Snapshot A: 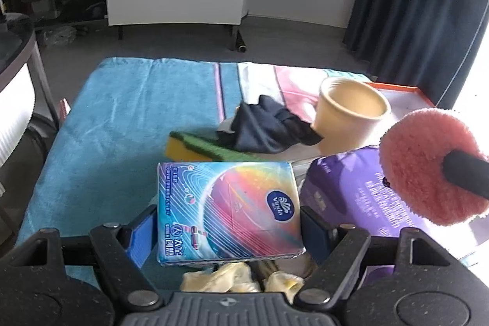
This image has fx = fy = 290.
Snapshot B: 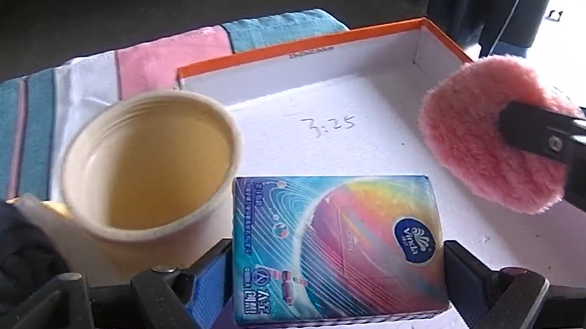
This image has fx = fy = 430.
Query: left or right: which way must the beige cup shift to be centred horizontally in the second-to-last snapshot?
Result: Left
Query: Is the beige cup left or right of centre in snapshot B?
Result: Left
